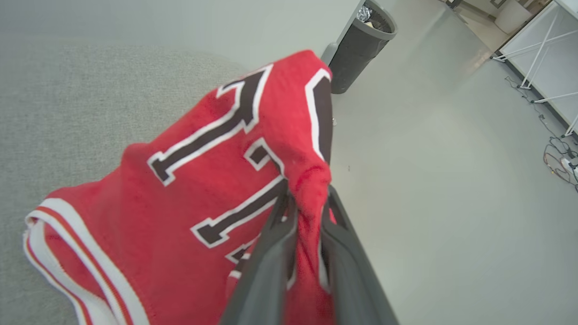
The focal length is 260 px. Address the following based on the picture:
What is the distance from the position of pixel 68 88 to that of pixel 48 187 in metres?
0.11

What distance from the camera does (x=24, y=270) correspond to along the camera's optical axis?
0.17m

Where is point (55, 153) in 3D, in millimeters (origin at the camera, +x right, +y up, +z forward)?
(-195, 7, 221)

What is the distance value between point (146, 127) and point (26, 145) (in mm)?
93

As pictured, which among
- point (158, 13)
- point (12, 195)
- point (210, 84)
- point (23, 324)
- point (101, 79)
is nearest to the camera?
point (23, 324)

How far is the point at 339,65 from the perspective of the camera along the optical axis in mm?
1060

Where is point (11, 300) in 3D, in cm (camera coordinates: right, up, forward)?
(-17.8, -8.8, 16.2)

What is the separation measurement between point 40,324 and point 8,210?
0.09m

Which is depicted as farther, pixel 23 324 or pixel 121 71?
pixel 121 71

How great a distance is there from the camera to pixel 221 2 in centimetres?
60.0

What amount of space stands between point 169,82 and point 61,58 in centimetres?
10.6

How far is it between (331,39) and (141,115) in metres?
0.72

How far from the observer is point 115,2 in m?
0.50

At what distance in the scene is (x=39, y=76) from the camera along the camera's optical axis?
255 millimetres

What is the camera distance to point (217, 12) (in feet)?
2.01

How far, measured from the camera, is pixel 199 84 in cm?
34.3

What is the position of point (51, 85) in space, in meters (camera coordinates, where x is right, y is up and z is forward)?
(-0.228, 0.074, 0.254)

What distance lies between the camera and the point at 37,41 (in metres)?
0.28

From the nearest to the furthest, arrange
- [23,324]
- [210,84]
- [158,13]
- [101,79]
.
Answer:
[23,324] < [101,79] < [210,84] < [158,13]

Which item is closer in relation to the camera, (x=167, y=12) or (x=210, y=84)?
(x=210, y=84)

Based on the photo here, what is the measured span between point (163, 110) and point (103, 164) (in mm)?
89

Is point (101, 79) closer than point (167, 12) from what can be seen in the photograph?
Yes

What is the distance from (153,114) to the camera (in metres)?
0.28
